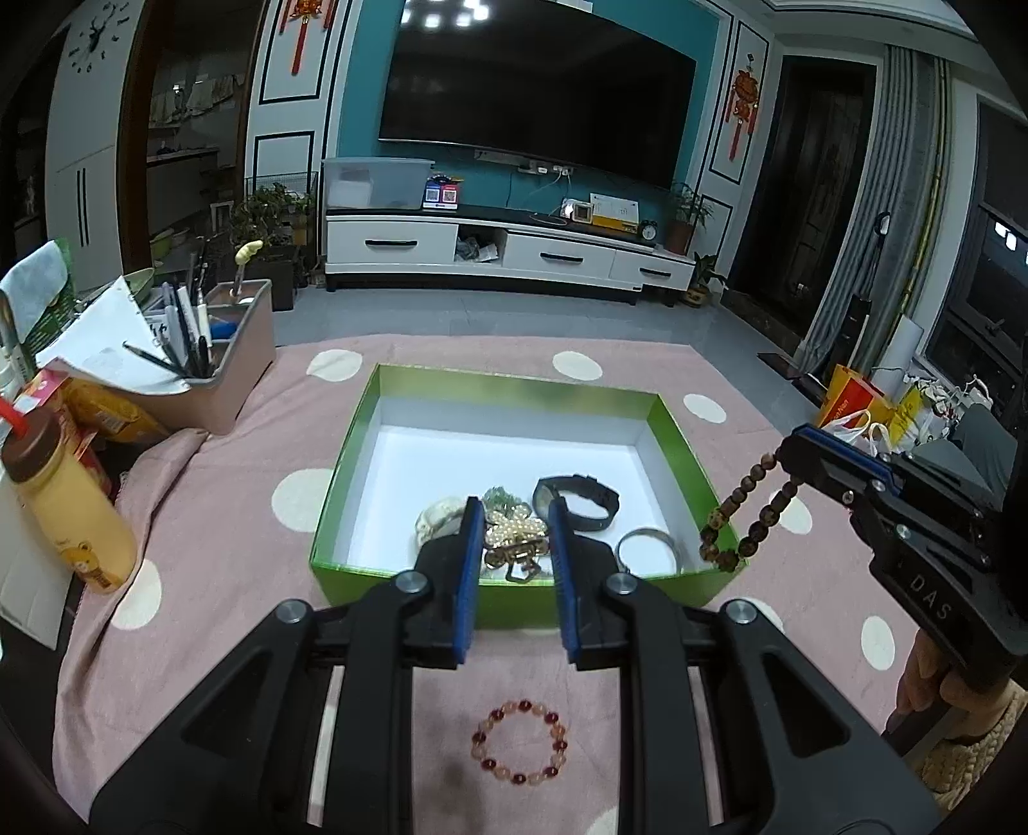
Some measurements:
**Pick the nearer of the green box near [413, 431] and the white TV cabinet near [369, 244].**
The green box.

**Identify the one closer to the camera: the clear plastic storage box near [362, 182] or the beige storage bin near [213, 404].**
The beige storage bin.

